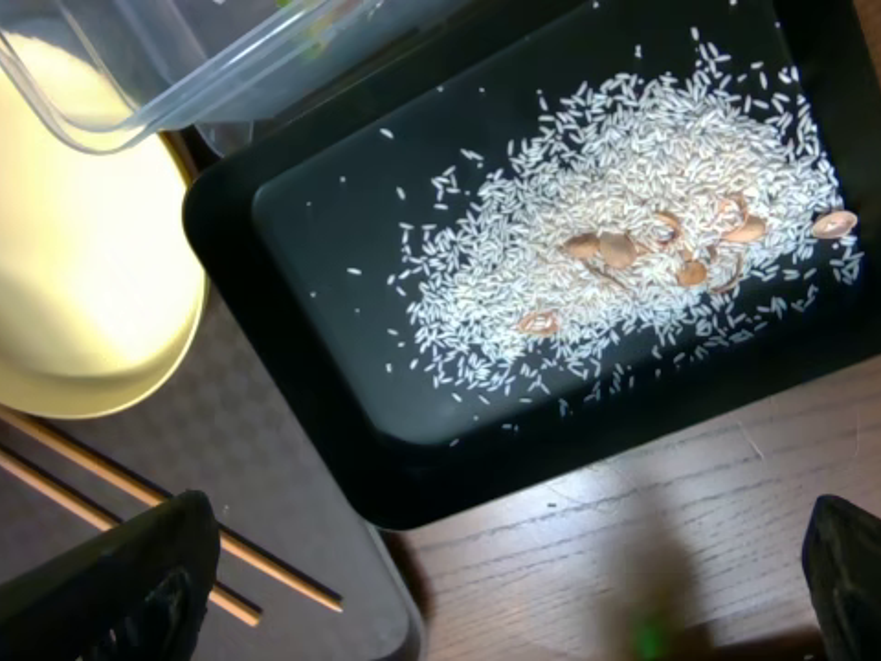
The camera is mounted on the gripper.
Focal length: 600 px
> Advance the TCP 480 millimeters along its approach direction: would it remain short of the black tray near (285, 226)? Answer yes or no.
no
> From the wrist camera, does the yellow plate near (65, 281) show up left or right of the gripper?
Left, that's it.
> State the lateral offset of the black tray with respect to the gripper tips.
It's 107 millimeters to the left.
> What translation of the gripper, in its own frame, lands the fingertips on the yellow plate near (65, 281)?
Shift 230 millimeters to the left, 35 millimeters down and 216 millimeters forward.
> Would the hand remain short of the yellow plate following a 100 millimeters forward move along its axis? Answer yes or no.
yes
